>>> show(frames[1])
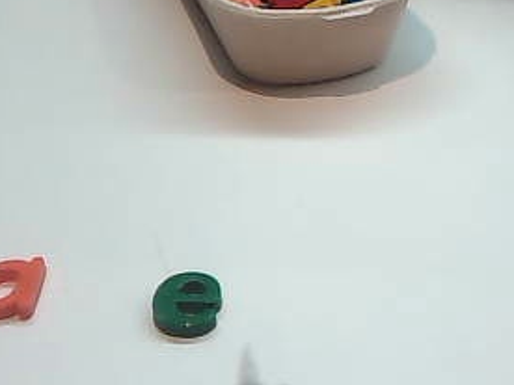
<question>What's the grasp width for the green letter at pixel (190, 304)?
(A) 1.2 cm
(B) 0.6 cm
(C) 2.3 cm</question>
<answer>C</answer>
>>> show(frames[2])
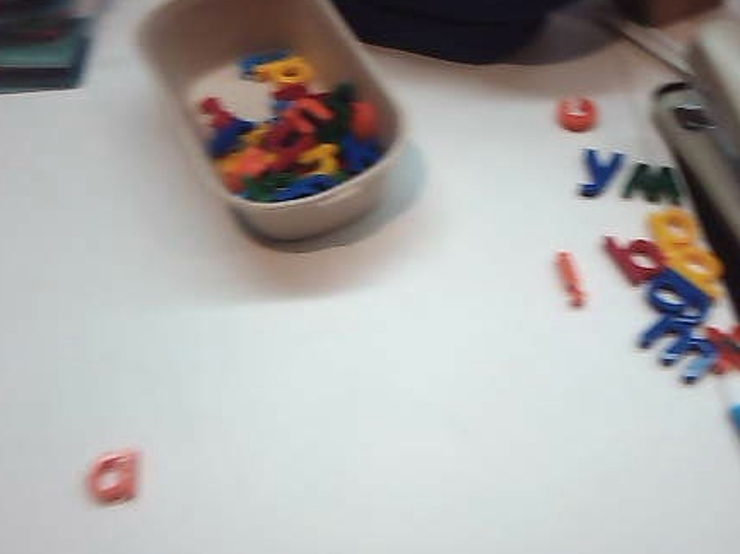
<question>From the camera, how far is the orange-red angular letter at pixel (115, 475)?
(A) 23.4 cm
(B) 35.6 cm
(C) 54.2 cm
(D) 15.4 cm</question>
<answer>B</answer>
